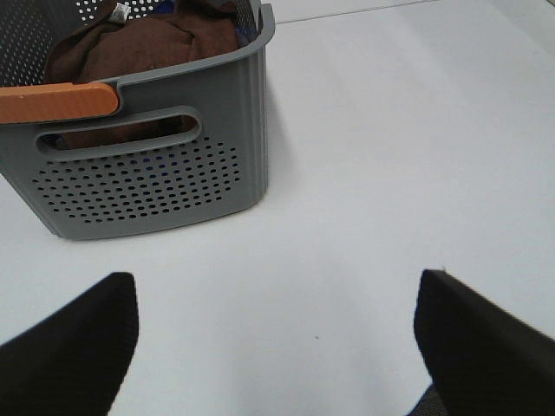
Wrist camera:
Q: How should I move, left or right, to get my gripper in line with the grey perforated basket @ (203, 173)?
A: left
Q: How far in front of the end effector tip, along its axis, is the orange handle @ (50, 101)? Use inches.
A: 7.2in
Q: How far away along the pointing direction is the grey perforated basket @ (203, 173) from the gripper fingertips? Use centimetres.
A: 26.0cm
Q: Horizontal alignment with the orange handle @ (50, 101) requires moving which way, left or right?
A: left
